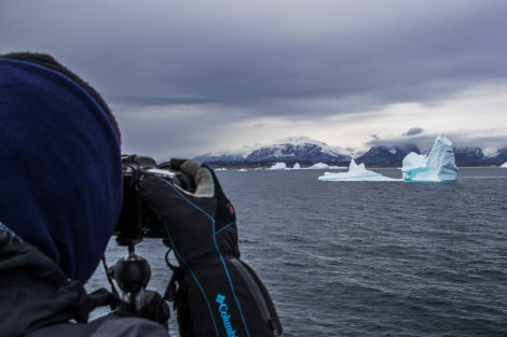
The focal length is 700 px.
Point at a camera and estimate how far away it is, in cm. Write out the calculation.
Position in the image: (136, 207)
Edges: (131, 244), (153, 159)
Apparent span = √((153 - 131)² + (244 - 159)²) = 88 px
Real span ≈ 10.9 cm
Depth = focal length × real span / apparent span = 700 × 10.9 / 88 = 86.7 cm
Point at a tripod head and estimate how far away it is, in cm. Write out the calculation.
Position in the image: (132, 279)
Edges: (129, 243), (134, 312)
Apparent span = √((134 - 129)² + (312 - 243)²) = 69 px
Real span ≈ 9.1 cm
Depth = focal length × real span / apparent span = 700 × 9.1 / 69 = 92.3 cm
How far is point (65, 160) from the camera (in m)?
0.679
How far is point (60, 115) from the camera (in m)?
0.683
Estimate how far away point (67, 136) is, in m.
0.681
